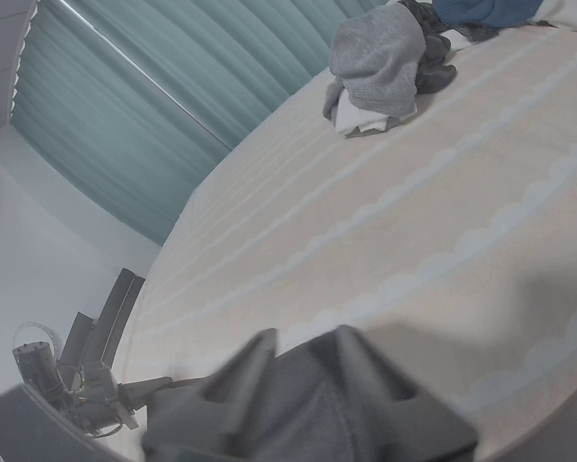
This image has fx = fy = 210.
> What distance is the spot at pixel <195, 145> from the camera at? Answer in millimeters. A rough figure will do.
Around 1484 mm.
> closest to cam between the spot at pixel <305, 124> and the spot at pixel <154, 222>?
It's the spot at pixel <305, 124>.
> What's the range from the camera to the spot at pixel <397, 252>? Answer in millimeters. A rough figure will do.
Looks like 134 mm.
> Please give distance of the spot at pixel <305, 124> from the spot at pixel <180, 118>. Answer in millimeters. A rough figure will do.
About 1334 mm.
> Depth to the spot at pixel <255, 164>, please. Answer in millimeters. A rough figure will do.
Looks like 553 mm.
